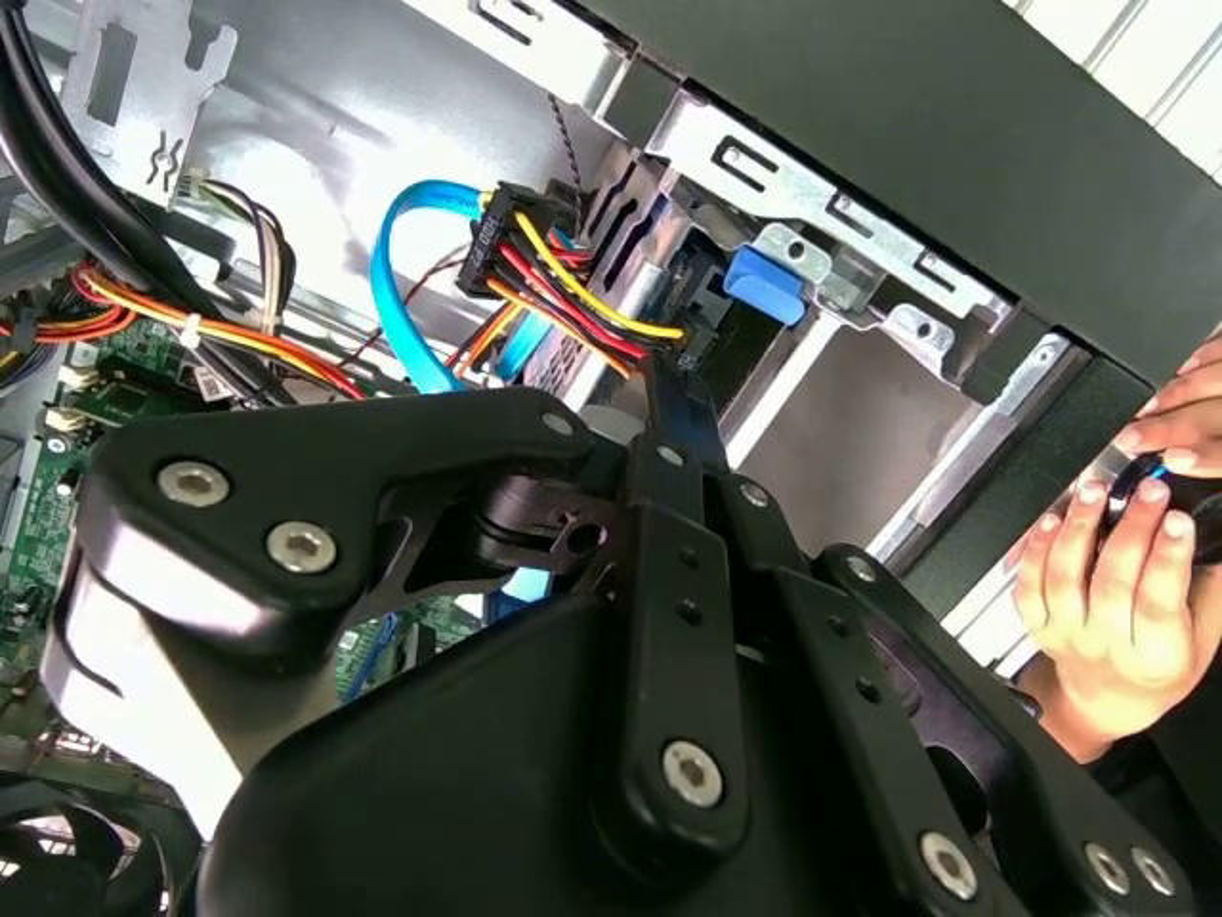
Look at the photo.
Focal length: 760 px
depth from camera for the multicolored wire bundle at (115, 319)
About 25.5 centimetres.
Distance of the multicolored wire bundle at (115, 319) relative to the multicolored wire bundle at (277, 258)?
About 6.8 centimetres.
